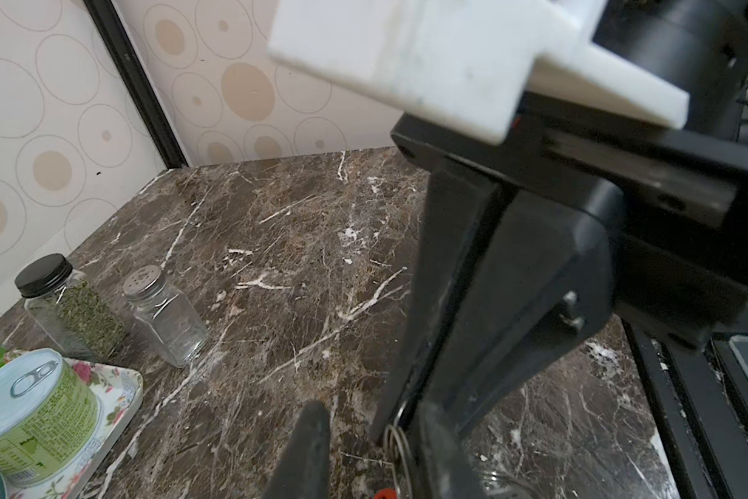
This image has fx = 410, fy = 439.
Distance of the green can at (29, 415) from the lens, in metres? 0.300 m.
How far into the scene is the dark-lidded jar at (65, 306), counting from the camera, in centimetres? 38.0 cm.
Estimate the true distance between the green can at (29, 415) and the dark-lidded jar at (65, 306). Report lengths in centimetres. 10.2 cm.
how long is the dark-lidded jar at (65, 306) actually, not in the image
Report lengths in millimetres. 113 mm.
